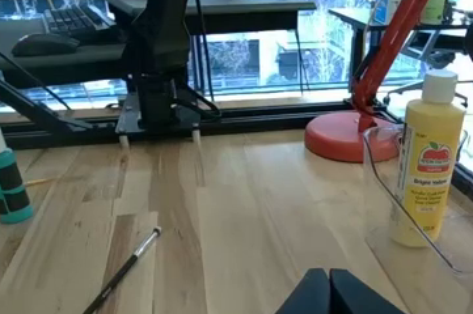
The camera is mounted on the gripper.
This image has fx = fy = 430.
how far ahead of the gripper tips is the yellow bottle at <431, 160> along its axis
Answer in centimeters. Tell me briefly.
26.6 centimeters in the pointing direction.
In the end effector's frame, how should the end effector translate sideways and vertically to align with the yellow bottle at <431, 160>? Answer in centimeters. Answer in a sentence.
It's 11.0 centimeters right and 3.2 centimeters down in the gripper's frame.
